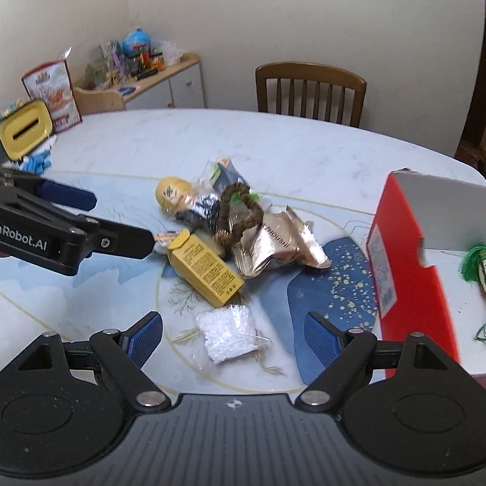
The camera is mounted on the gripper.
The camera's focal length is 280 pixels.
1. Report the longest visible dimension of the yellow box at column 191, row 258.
Around 7.7 cm long.
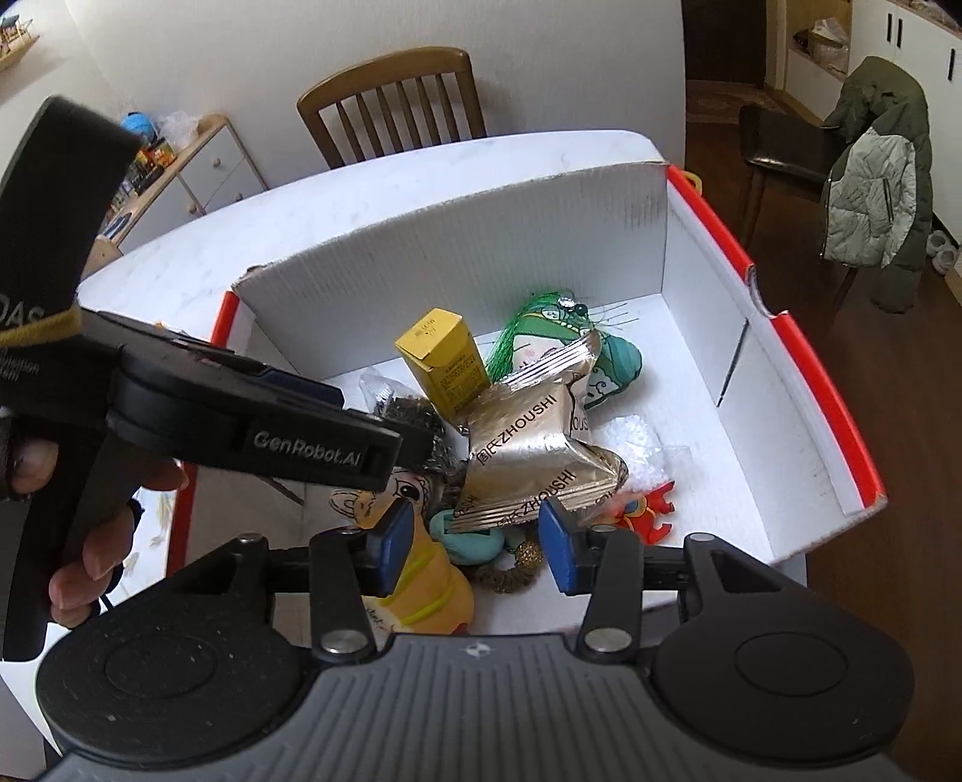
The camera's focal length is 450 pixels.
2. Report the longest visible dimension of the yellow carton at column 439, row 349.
Around 5.3 cm long.
